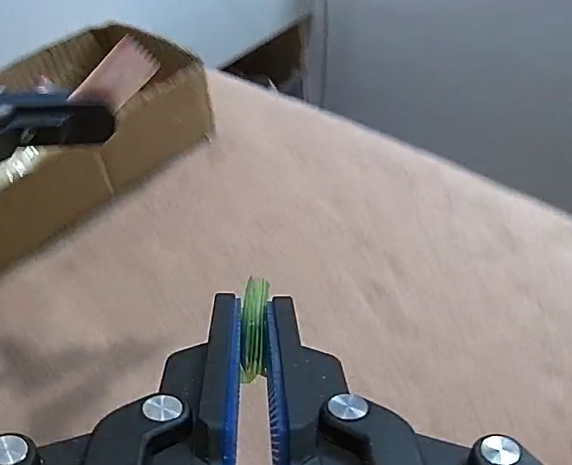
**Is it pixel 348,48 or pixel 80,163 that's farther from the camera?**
pixel 348,48

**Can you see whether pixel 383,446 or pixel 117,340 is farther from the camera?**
pixel 117,340

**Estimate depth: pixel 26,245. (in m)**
roughly 0.302 m

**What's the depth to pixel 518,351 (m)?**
roughly 0.240 m

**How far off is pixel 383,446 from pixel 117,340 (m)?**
roughly 0.220 m

